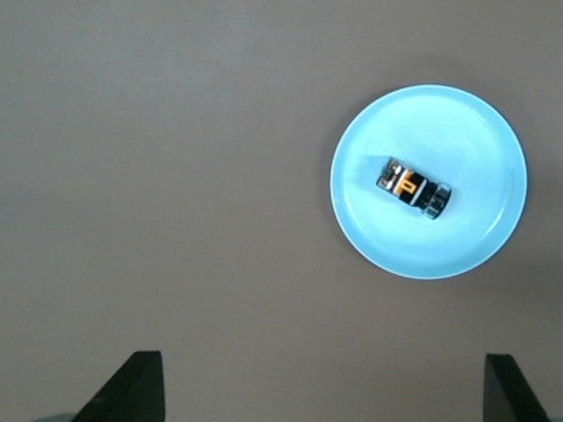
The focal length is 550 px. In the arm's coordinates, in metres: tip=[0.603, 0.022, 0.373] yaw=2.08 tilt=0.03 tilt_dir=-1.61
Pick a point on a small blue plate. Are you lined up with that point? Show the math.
Small blue plate: at (368, 229)
Going straight down, the gripper lands at: (358, 213)
Error right in the image ≈ 0.009 m
Error up in the image ≈ -0.017 m
Image right, in the arm's axes = (cos(yaw), sin(yaw)) = (cos(2.08), sin(2.08)) = (-0.487, 0.873)
Image up, in the arm's axes = (-sin(yaw), cos(yaw)) = (-0.873, -0.487)
Move = error right * image right + error up * image up = 0.009 * (-0.487, 0.873) + (-0.017) * (-0.873, -0.487) = (0.010, 0.016) m
Target = tip + move = (0.603, 0.022) + (0.010, 0.016) = (0.613, 0.038) m
Length of the move = sqrt(0.010^2 + 0.016^2) = 0.019 m
Lined up (within 0.02 m)? 0.019 < 0.02, so yes
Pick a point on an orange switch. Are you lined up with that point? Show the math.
Orange switch: at (413, 187)
Going straight down, the gripper lands at: (358, 213)
Error right in the image ≈ 0.051 m
Error up in the image ≈ 0.029 m
Image right, in the arm's axes = (cos(yaw), sin(yaw)) = (cos(2.08), sin(2.08)) = (-0.487, 0.873)
Image up, in the arm's axes = (-sin(yaw), cos(yaw)) = (-0.873, -0.487)
Move = error right * image right + error up * image up = 0.051 * (-0.487, 0.873) + 0.029 * (-0.873, -0.487) = (-0.050, 0.030) m
Target = tip + move = (0.603, 0.022) + (-0.050, 0.030) = (0.553, 0.052) m
Length of the move = sqrt((-0.050)^2 + 0.030^2) = 0.058 m
Lined up (within 0.02 m)? 0.058 >= 0.02, so no
